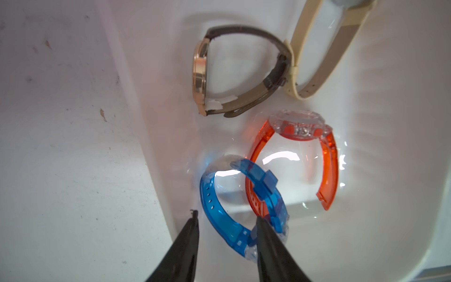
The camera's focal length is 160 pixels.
Q: Right or left — which way should the gripper go to back away from the blue watch near (265, 191)?
A: left
Q: Which way, left or right, should the blue watch near (265, 191) be dragged across the image to reach the beige watch near (356, 13)?
A: right
Q: Along the gripper's pointing axis, does a displacement of 3.7 cm bring the fingertips beyond the plane level with the beige watch near (356, 13)? True or false?
A: false
Q: To get to the blue watch near (265, 191), what vertical direction in the photo does the beige watch near (356, 13) need to move in?
A: down
